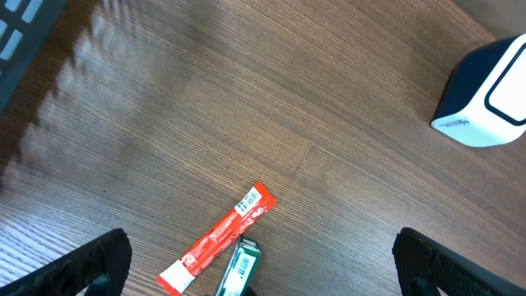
The along-axis distance from the fingertips to the green packet seen at (247, 253) works out to 13.3 cm.
Aligning the TCP with the green packet seen at (247, 253) requires a shift to the left.
The tool-frame vertical offset from the gripper line to the green packet seen at (247, 253) comes out to 15.1 cm down.
Projected onto the approach axis, the distance from the fingertips to the orange-red tissue pack seen at (258, 201) comes to 18.5 cm.
